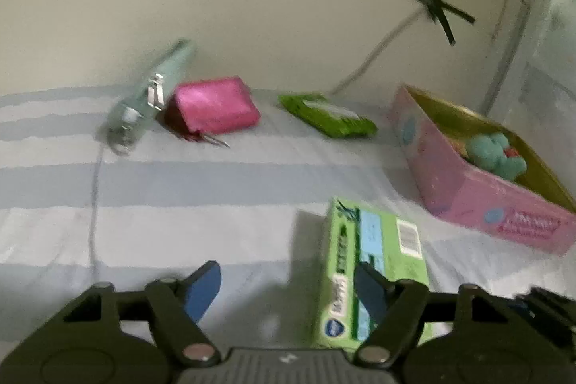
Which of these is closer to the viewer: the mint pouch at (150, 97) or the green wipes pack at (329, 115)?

mint pouch

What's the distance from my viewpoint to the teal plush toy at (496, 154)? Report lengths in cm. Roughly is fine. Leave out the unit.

39

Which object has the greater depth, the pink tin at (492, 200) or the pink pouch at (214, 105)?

pink pouch

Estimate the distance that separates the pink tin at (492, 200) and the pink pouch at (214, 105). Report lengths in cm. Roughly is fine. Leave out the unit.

31

